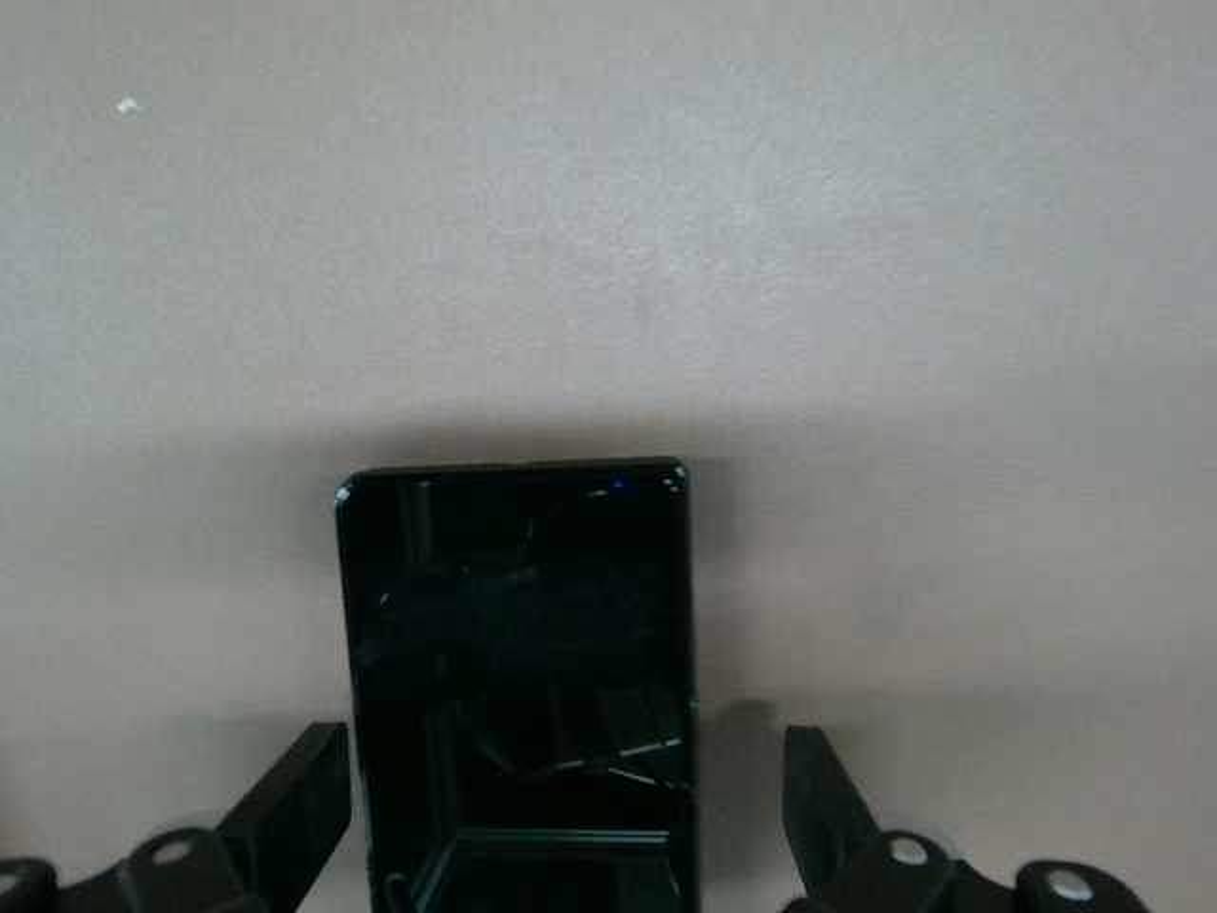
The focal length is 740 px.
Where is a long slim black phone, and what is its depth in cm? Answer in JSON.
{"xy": [518, 598], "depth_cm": 13.5}
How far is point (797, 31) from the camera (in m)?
0.140
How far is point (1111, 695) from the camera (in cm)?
15.9
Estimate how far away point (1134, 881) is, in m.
0.166
